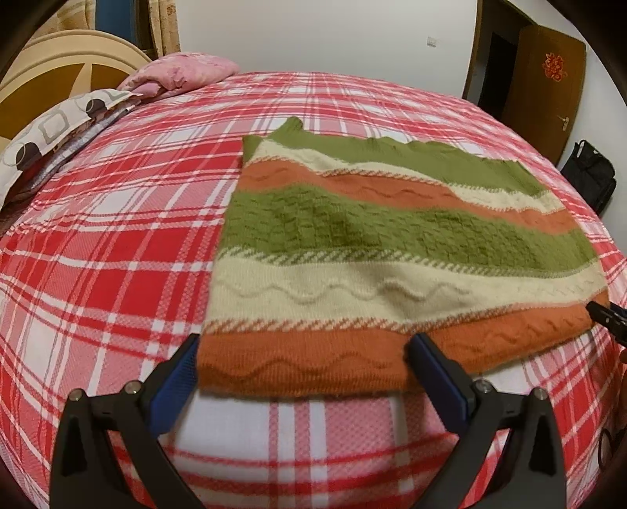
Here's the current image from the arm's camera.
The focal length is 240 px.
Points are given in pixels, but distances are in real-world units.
The straight-line distance between the spot at (220,409) and the spot at (343,304) is 70 millimeters.
Out of the spot at (235,222) and the spot at (343,304), the one further from the camera is the spot at (235,222).
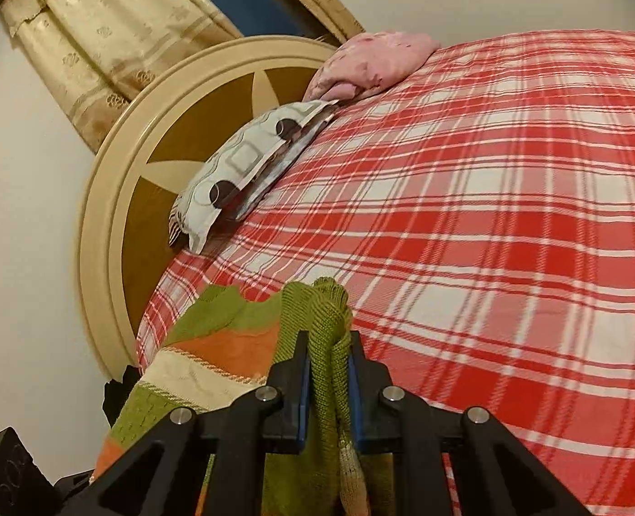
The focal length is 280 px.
The straight-line distance between the spot at (151,220) and the spot at (461,284) is 875 millimeters.
Out of the spot at (461,284) and the spot at (98,222), the one further from the camera is the spot at (98,222).
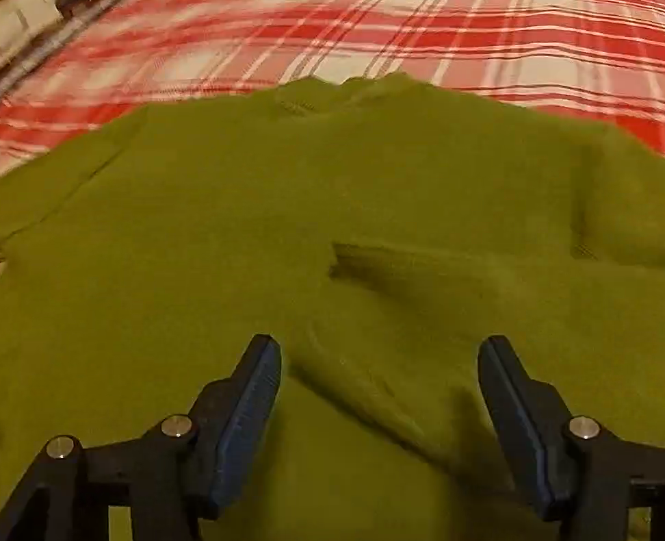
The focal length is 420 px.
The straight-line distance between the spot at (369,175) and the spot at (659,151) is 165 millimeters.
Out of the spot at (547,439) and the spot at (95,21), the one further from the camera is the spot at (95,21).
